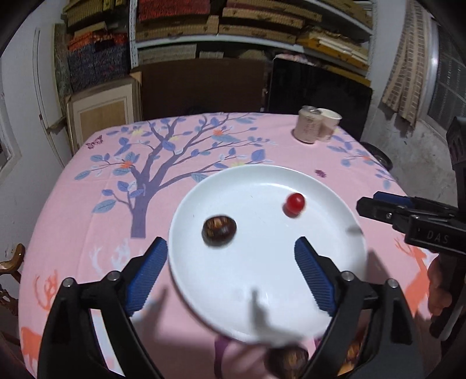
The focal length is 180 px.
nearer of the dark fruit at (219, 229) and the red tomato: the dark fruit
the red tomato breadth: 0.029 m
